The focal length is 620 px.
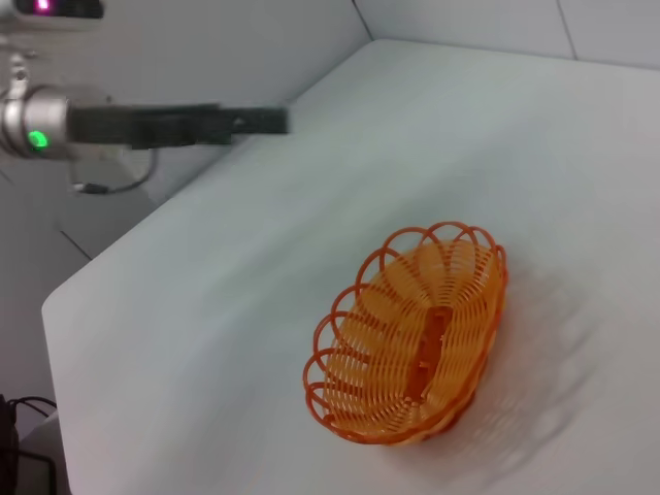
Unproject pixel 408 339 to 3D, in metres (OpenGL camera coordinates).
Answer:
(0.050, -0.063, -0.434)

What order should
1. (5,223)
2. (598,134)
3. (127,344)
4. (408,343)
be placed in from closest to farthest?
(408,343)
(598,134)
(127,344)
(5,223)

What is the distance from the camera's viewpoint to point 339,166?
0.689 meters

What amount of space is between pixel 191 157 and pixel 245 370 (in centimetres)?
44.6

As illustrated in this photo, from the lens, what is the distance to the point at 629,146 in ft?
1.552

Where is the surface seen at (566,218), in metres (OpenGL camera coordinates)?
(0.165, 0.022, -0.453)

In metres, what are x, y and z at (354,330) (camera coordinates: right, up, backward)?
(0.013, -0.060, -0.458)

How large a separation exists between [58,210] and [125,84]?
1.871ft

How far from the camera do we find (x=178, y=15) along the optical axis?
0.800m

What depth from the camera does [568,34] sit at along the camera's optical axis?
1.922ft

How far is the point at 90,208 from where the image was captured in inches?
51.03

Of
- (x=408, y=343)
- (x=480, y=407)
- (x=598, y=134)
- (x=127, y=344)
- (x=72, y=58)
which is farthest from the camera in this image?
(x=72, y=58)

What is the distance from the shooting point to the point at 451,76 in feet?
2.325

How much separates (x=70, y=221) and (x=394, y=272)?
39.84 inches

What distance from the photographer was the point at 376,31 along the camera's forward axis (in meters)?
0.899

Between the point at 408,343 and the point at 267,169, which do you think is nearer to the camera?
the point at 408,343

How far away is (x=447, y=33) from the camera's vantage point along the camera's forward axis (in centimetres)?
75.5

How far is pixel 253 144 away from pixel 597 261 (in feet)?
1.836

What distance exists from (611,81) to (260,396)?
398 mm

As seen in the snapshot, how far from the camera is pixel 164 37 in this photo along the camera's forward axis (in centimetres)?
80.1

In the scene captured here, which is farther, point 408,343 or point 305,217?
point 305,217

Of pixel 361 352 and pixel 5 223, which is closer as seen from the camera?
pixel 361 352

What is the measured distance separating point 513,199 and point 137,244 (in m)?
0.510
